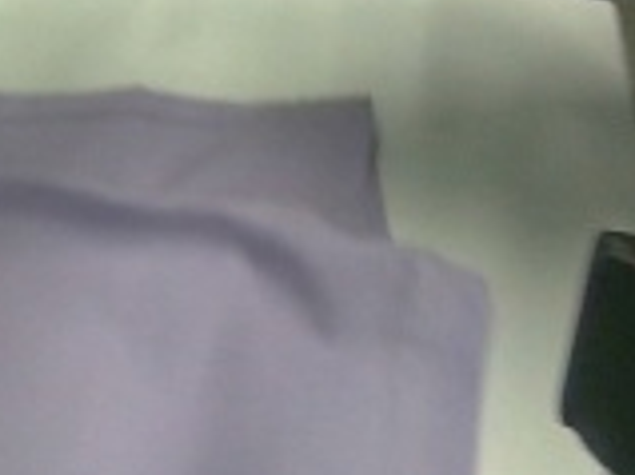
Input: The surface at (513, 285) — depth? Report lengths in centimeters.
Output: That's 25.1 cm.
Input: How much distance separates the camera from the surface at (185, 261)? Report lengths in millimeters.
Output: Around 234 mm.
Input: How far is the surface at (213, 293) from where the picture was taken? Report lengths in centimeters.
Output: 23.0 cm from the camera.
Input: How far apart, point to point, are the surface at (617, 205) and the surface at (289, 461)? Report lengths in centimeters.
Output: Roughly 13.1 cm.
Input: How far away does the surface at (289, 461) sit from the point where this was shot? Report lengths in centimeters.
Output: 20.6 cm or so.
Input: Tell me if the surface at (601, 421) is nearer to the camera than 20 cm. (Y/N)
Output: Y
